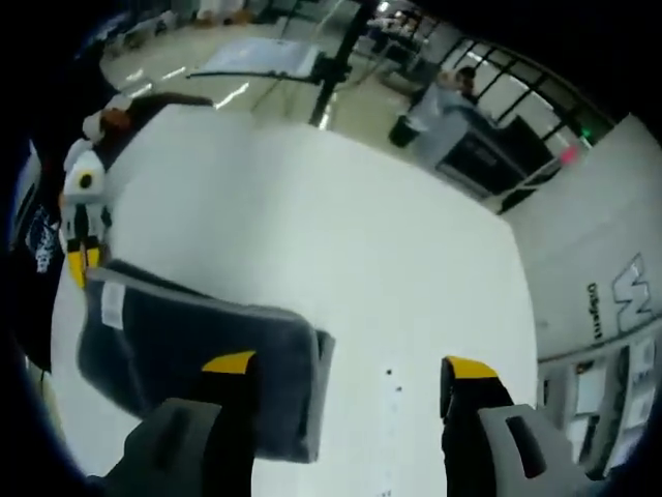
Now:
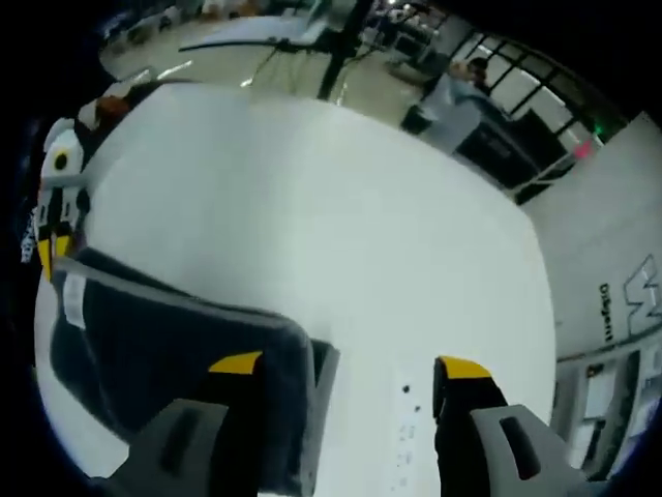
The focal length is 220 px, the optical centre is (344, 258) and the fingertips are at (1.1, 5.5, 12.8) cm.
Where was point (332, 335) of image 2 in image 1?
[329, 326]
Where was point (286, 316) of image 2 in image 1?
[293, 311]
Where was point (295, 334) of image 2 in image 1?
[303, 325]
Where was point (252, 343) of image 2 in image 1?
[265, 335]
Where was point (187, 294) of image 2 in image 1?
[207, 295]
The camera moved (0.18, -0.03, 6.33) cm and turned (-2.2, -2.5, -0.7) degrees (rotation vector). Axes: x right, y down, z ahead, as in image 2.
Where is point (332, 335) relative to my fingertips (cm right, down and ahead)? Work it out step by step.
In image 1: (329, 326)
Lens distortion: small
With the camera's turn undone = (329, 326) rotated by (2.2, 2.5, 0.7) degrees = (338, 317)
Parallax in y = 317 - 335 = -18 px
Pixels from centre = 317 - 258 = 59 px
Depth = (focal length * move down - pixels from centre * move ahead) / parallax = (220 * (-0.03) - 59 * 6.33) / (-18) = (-6.6 - 373.47) / (-18) = -380.07 / (-18) = 21.1 cm
Right of the camera: about -1.2 cm
Down from the camera: about 7.7 cm
Offset = (right, down, depth) - fingertips = (-1.2, 7.7, 21.1) - (1.1, 5.5, 12.8) = (-2.3, 2.2, 8.3) cm
Between the fingers? no
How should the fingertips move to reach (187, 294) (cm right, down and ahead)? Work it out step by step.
In image 1: (207, 295)
Lens distortion: too large to triangulate
Estimated depth: about 17.4 cm
Right of the camera: about -15.4 cm
Down from the camera: about 3.5 cm
Offset = (right, down, depth) - fingertips = (-15.4, 3.5, 17.4) - (1.1, 5.5, 12.8) = (-16.5, -2.0, 4.6) cm
Between the fingers? no
